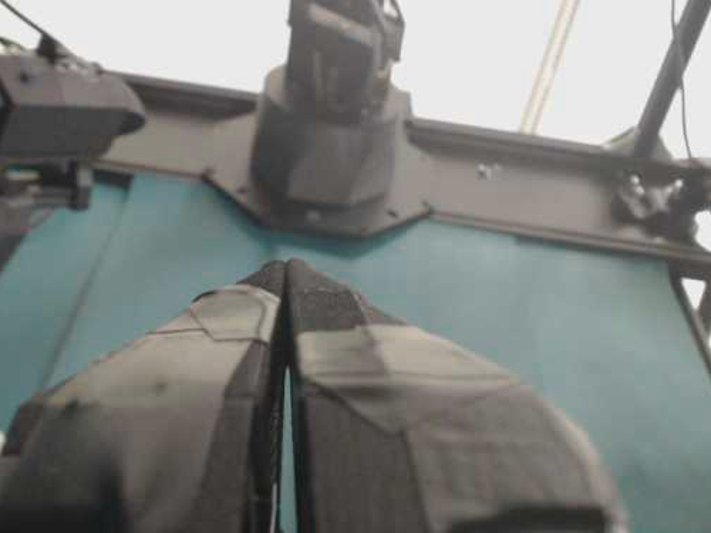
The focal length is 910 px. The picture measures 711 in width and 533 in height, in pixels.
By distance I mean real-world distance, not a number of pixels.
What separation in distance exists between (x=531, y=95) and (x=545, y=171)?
27.71 inches

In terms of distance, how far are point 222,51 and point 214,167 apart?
780 mm

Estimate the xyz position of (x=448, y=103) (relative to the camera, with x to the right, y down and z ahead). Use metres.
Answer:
(0.165, -0.289, 1.607)

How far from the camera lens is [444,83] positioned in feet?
5.20

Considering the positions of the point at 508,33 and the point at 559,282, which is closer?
the point at 559,282

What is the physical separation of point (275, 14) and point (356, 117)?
79.6 cm

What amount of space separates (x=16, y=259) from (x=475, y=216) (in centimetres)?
39.1

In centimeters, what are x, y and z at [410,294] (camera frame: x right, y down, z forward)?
(4.2, 2.2, 70.8)

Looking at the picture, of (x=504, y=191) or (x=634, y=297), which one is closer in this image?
(x=634, y=297)

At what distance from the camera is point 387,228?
2.493 feet

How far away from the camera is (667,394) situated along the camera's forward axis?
2.191 ft

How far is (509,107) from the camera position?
5.250ft

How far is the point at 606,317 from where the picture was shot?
0.73 m

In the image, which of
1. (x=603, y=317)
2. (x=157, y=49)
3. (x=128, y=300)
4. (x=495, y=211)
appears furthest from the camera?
(x=157, y=49)

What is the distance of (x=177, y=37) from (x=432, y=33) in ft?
1.42

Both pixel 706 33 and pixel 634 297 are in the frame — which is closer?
pixel 634 297

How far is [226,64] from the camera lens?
1521 mm

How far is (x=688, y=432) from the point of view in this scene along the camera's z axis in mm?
639

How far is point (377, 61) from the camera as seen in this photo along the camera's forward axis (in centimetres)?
70.2

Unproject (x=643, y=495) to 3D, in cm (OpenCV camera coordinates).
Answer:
(18.1, 14.4, 58.6)

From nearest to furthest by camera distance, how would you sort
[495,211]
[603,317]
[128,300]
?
[128,300]
[603,317]
[495,211]

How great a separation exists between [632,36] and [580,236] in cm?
81.4

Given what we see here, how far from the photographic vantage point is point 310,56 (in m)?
0.72
